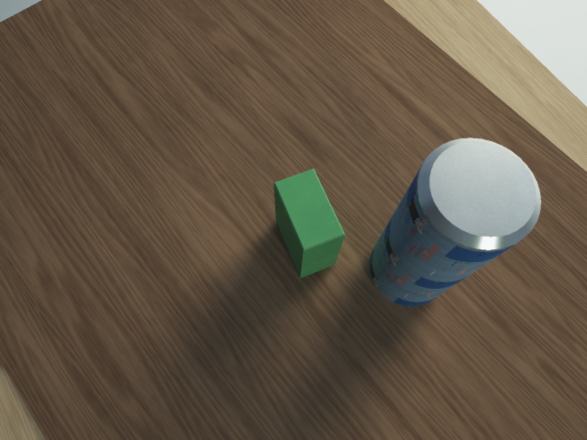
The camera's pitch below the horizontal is 69°.
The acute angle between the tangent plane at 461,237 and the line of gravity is 44°.
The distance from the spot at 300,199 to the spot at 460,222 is 10 cm.
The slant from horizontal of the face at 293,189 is 0°.
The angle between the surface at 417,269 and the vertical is 0°.
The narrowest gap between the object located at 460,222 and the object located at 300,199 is 2 cm.
